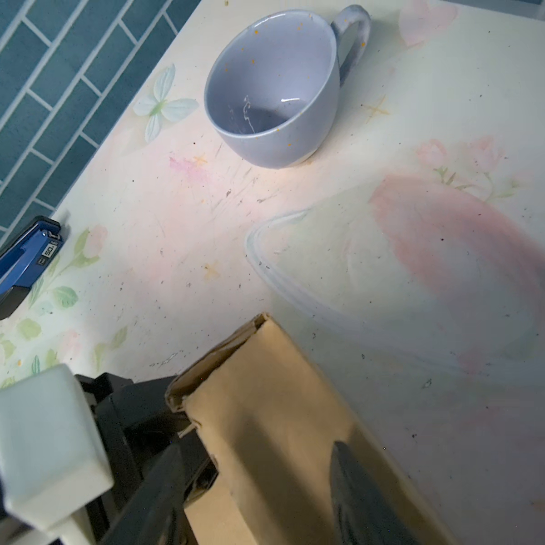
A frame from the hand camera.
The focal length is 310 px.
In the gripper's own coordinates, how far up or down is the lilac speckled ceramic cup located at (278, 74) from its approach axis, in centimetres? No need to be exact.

up: 12

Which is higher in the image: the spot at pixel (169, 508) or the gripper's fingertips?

The gripper's fingertips

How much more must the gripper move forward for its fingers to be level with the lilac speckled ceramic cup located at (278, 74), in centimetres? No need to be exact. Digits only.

28

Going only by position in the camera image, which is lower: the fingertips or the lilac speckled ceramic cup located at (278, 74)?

The fingertips

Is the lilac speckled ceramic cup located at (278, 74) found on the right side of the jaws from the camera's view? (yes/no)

Yes

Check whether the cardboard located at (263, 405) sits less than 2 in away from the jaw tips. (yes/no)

Yes

